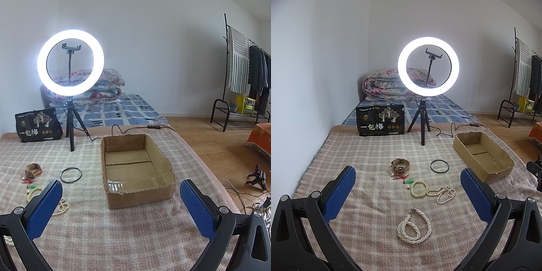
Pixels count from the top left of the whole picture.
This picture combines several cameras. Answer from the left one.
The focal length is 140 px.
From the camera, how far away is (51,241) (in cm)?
18.8

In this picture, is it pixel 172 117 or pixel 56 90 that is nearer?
pixel 56 90

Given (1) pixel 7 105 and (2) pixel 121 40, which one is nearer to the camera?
(1) pixel 7 105

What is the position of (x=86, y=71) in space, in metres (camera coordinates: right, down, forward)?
(-0.428, -0.581, 1.115)

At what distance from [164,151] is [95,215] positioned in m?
0.347

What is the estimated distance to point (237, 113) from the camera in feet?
5.302

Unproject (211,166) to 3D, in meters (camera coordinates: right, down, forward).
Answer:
(0.604, 0.235, 0.975)

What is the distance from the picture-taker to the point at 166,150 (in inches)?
21.05

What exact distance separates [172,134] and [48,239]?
0.627m

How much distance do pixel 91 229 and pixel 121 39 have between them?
70.72 inches

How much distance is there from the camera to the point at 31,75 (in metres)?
0.838

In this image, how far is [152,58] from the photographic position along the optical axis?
1571mm

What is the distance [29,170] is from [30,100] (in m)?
0.806

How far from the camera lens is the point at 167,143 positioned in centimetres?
58.7

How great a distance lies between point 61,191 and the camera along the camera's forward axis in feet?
0.314

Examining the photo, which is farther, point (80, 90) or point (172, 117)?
point (172, 117)

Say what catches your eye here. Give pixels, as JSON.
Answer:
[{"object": "clothes rack", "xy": [246, 80]}, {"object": "cable", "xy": [154, 127]}]

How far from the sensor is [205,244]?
20.3 centimetres
